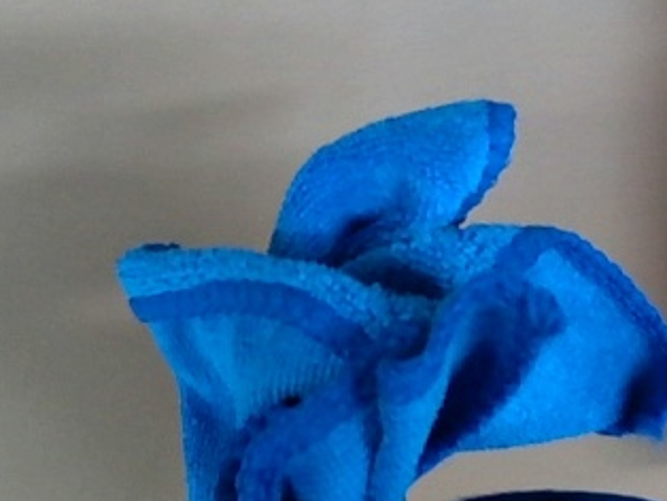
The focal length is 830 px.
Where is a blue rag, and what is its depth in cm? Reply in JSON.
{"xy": [398, 338], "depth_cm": 13.1}
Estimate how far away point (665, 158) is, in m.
0.340
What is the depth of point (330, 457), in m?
0.123
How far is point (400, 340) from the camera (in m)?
0.131
